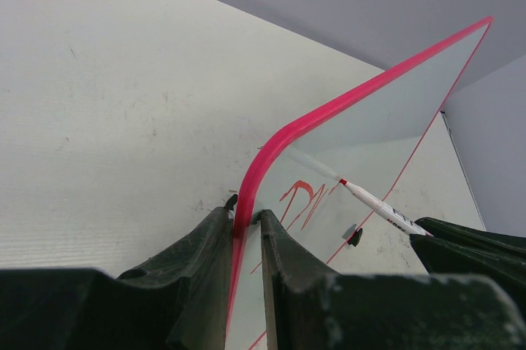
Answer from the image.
- Gripper needs to go left or right to reach the white marker at (385, 211)?
- right
- How much farther forward along the tool axis is the white marker at (385, 211) than the fingertips, in centimeters?
- approx. 4.5 cm
